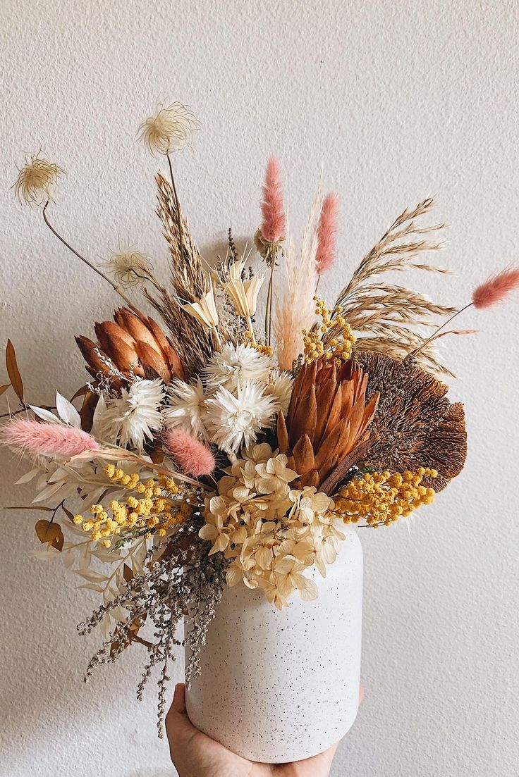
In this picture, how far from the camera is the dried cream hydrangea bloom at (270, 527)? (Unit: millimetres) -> 553 mm
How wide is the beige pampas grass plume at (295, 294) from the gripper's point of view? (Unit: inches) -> 1.0 in
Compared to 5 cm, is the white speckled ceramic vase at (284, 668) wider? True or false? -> True
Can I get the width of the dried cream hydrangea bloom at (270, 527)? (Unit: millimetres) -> 98 mm
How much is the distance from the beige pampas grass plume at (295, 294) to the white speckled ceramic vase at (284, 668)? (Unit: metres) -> 0.250 m
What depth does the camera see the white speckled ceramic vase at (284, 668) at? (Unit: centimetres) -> 57.7 cm
